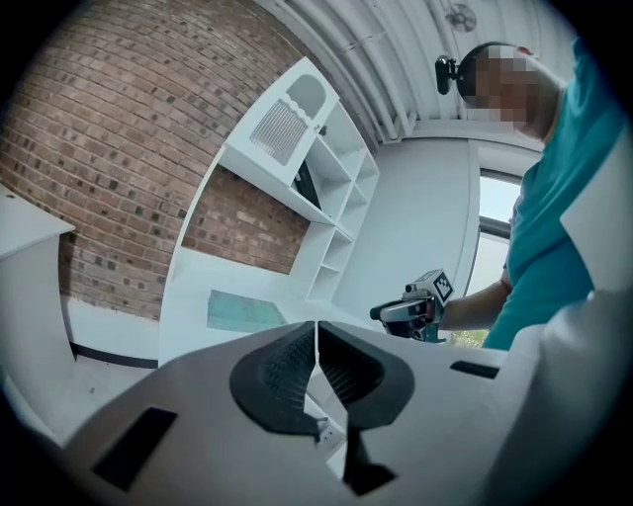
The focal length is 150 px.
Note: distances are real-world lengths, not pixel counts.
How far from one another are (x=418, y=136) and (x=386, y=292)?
5.667 feet

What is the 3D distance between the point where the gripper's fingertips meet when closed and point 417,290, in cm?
30.4

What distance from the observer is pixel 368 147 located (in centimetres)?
145.1

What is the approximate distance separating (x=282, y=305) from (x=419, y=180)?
1575 millimetres

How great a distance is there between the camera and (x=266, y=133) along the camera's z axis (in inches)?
19.40

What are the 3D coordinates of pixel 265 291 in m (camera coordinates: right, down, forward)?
(-0.267, 0.210, 0.758)

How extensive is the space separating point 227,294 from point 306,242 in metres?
0.64

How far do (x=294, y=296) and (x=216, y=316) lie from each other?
588 mm

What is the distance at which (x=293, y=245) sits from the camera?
109.9cm

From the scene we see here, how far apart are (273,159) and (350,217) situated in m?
0.79

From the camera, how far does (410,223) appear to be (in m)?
1.14

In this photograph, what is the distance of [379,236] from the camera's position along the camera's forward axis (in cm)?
127.5

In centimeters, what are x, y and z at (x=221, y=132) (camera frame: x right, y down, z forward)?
(-48.1, -60.5, 56.3)

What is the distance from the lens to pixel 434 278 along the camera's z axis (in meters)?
0.27

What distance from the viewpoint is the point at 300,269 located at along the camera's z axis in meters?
0.99

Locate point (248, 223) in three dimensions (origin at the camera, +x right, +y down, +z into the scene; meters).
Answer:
(-0.392, -0.163, 0.823)

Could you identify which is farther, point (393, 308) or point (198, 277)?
point (198, 277)

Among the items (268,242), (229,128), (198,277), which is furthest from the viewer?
(268,242)

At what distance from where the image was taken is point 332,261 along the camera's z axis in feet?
3.85

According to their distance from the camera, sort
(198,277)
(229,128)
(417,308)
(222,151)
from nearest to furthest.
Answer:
(417,308) → (222,151) → (198,277) → (229,128)

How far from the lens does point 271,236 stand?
0.95m

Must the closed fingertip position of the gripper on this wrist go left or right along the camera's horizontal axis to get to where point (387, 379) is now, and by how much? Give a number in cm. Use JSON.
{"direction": "right", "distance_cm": 1.7}

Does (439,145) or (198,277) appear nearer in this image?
(198,277)

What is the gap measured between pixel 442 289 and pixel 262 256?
36.39 inches

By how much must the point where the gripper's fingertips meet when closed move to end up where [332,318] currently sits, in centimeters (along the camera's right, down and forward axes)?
(8.9, 33.0, 69.7)

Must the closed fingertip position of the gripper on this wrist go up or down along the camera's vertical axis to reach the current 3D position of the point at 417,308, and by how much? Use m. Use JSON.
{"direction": "down", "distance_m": 0.062}

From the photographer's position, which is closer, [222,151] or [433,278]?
[433,278]
